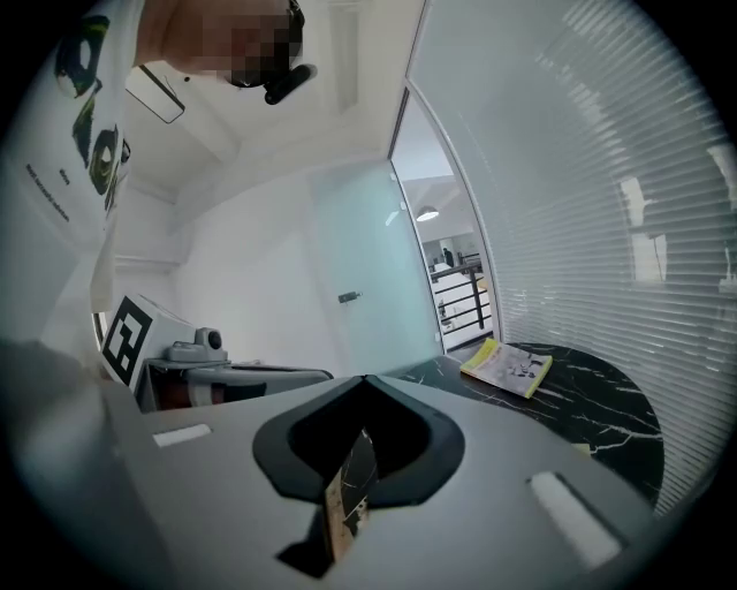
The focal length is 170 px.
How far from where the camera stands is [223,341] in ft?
5.350

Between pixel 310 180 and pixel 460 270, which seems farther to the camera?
pixel 460 270

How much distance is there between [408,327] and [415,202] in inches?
97.39

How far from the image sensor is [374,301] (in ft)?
5.494

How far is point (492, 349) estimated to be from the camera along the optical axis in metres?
0.552

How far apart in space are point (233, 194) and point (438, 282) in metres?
2.705

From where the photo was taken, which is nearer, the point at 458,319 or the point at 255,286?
the point at 255,286

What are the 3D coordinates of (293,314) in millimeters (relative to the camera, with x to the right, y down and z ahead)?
(-760, 236, 1655)

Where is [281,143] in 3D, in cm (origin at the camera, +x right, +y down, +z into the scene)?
(-104.3, -176.0, 158.0)

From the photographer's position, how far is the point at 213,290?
5.253 ft

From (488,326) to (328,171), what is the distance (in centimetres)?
273.4

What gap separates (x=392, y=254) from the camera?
1.668m

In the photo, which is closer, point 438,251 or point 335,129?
point 335,129

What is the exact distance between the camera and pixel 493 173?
0.553m

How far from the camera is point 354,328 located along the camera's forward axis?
5.509 ft

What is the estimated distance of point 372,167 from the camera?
1630mm

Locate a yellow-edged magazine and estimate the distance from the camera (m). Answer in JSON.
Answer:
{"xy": [507, 367], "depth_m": 0.448}

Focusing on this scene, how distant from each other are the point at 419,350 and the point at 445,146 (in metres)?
1.723
